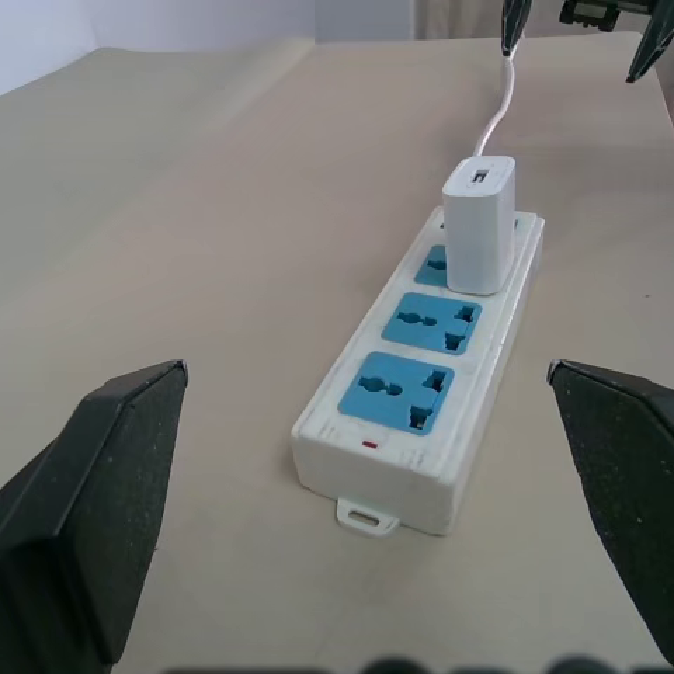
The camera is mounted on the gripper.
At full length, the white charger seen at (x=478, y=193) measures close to 59 mm.
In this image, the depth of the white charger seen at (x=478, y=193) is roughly 216 mm.
